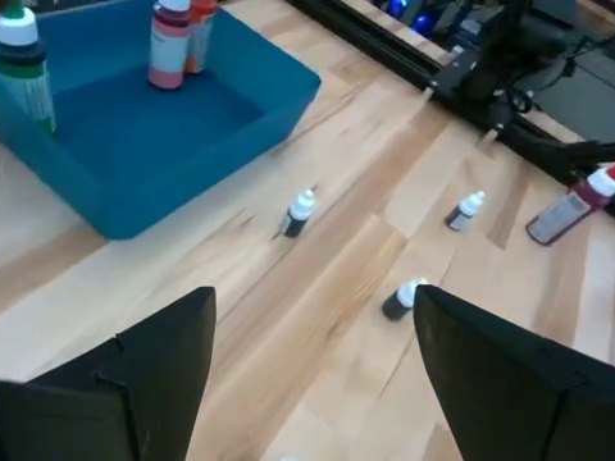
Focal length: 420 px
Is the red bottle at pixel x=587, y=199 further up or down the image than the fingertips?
up

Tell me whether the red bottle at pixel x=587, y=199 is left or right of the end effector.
right

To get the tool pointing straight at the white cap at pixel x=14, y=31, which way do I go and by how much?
18.6 cm left; 8.9 cm up

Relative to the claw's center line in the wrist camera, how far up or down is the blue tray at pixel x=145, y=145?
0.3 cm up

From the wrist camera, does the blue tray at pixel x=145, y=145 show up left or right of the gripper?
left

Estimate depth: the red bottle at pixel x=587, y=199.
42.5 cm

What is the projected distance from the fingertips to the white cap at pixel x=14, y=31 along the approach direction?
20.3 cm

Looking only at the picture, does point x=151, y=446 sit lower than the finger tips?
yes

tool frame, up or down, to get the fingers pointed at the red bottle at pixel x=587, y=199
down

